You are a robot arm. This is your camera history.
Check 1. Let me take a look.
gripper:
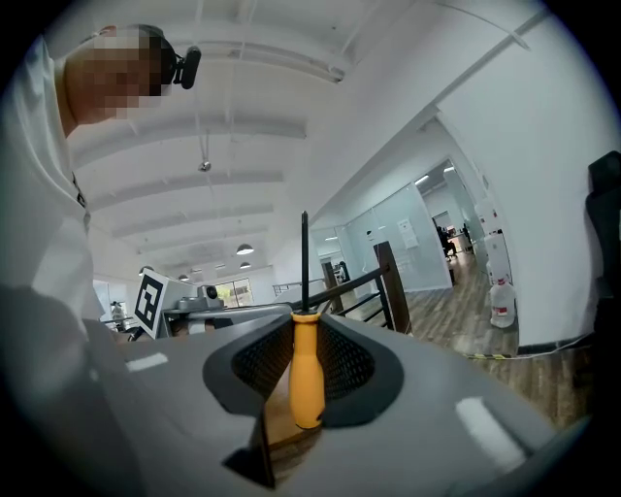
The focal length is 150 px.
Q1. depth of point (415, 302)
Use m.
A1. approx. 2.58 meters

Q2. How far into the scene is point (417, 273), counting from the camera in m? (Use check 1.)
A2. approx. 3.12 meters

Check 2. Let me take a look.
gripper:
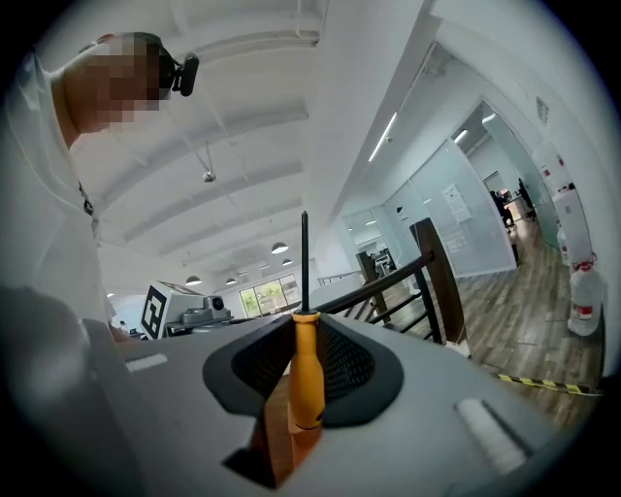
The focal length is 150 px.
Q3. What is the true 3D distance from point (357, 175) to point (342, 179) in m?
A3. approx. 0.24 meters

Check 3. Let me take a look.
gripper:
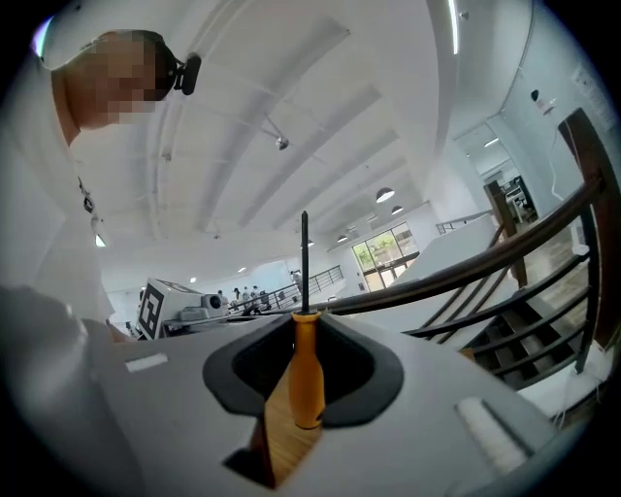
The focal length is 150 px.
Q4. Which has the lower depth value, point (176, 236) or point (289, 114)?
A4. point (289, 114)

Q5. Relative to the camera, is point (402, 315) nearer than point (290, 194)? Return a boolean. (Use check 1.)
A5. true

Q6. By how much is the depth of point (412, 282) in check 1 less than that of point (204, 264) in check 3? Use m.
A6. 1.07 meters

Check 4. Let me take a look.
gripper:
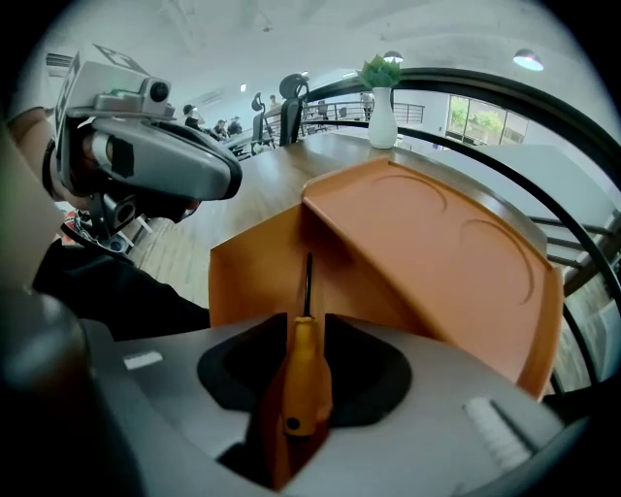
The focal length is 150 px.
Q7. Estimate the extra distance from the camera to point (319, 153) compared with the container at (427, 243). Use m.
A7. approx. 0.39 meters

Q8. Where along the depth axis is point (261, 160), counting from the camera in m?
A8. approx. 0.59 meters

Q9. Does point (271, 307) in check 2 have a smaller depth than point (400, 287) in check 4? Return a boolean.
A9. false

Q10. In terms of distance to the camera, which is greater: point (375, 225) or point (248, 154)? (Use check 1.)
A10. point (375, 225)

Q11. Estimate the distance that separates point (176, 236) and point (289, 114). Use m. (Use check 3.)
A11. approx. 4.67 meters

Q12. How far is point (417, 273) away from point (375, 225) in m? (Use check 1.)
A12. approx. 1.75 meters

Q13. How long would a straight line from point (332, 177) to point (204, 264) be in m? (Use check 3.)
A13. approx. 5.07 meters

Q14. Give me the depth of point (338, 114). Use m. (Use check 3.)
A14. approx. 2.47 meters

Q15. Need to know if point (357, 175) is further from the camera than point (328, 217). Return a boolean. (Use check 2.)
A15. false

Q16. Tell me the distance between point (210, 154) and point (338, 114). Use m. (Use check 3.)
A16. approx. 2.71 meters

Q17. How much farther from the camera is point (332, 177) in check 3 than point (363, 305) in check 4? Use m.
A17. 4.18 meters

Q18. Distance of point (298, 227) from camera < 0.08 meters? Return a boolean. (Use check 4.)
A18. false

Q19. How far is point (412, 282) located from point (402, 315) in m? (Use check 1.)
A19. approx. 2.32 meters

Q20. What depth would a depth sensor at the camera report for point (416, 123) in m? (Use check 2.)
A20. approx. 2.10 meters

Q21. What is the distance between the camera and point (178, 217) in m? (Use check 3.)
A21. approx. 3.28 meters

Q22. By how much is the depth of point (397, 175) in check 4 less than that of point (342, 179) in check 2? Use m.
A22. 1.87 meters

